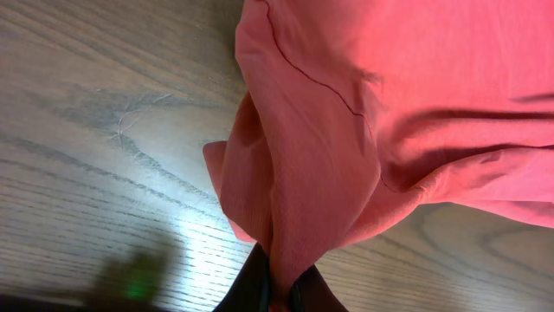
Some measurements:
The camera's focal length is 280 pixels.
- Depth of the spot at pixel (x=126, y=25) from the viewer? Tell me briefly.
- Along the camera's viewing axis, the spot at pixel (x=126, y=25) is 19.7 centimetres out.
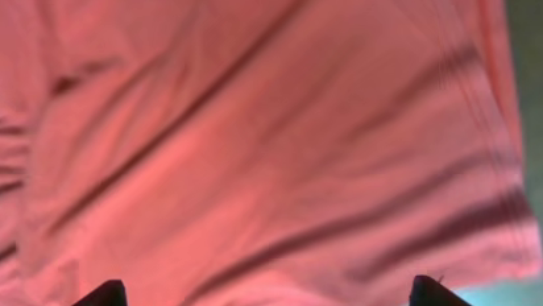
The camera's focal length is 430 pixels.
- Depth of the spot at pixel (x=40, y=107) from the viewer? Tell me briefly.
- Along the camera's viewing axis, the spot at pixel (x=40, y=107) is 39.6 centimetres out.
